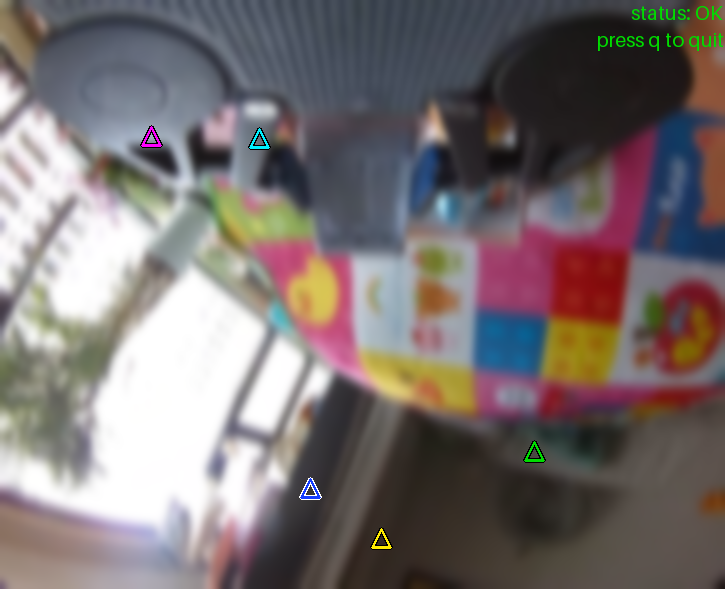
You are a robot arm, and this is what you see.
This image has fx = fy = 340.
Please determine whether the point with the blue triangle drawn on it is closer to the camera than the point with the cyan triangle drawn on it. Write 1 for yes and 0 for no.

0

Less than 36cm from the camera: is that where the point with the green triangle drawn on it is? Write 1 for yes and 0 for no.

0

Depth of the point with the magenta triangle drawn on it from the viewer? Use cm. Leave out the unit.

6.3

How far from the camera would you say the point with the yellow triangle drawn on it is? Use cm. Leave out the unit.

78.6

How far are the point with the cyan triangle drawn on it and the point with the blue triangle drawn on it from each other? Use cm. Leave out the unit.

108.8

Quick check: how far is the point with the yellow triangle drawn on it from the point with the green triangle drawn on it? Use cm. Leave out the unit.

51.4

